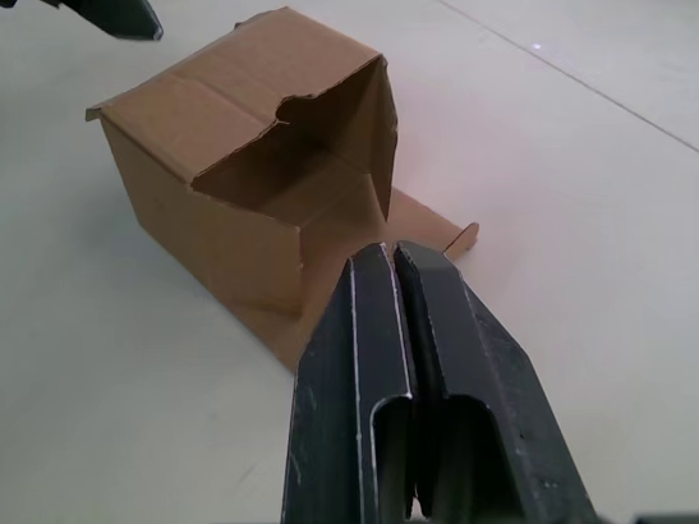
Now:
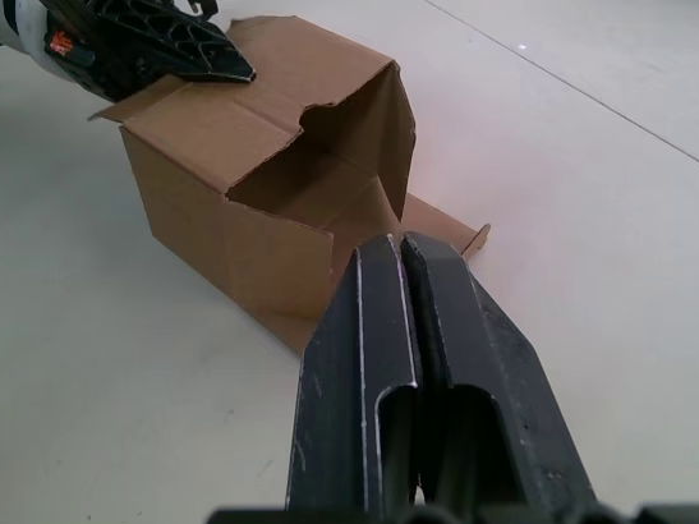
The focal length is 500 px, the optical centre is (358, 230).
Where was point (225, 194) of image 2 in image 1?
[190, 184]
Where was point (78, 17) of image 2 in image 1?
moved
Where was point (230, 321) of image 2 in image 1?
[211, 316]
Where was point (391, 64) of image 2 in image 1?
[378, 58]
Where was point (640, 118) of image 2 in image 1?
[657, 119]
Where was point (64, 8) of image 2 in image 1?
moved
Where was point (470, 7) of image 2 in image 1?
[484, 6]
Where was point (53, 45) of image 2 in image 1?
moved
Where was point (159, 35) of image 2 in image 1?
moved
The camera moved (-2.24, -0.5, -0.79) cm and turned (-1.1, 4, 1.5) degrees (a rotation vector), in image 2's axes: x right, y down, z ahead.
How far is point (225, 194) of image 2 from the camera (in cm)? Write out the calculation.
In image 1: (190, 184)
Lens distortion: small
Without the rotation = (190, 184) rotated by (1.1, -4, -1.5) degrees = (148, 178)
Shift in x = 148 - 225 = -77 px
Pixels from centre = 148 - 358 = -210 px
Depth = (focal length · move right - pixels from centre · move ahead) / shift = (500 · (-2.24) - (-210) · (-0.79)) / (-77) = (-1120 - 165.9) / (-77) = -1285.9 / (-77) = 16.7 cm
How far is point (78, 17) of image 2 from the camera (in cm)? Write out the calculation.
In image 1: it moved, so can't triangulate
Depth ≈ 19.8 cm
